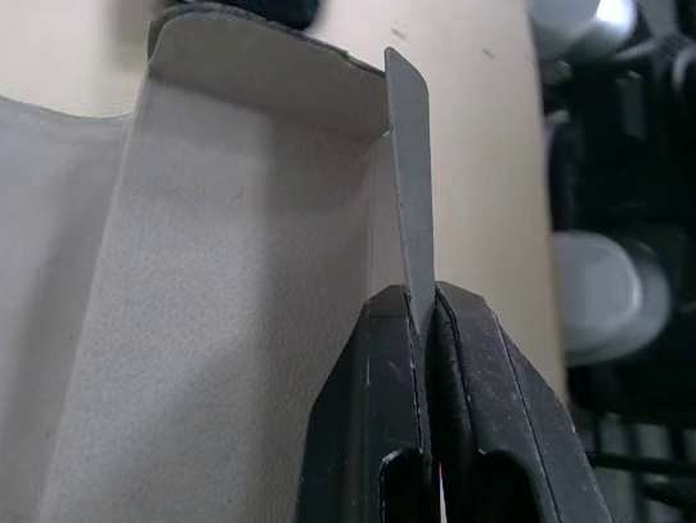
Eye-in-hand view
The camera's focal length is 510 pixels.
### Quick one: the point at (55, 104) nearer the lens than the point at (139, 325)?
no

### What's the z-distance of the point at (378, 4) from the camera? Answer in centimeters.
about 18 cm

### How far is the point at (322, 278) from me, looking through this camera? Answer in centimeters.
about 11 cm

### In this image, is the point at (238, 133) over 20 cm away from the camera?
no

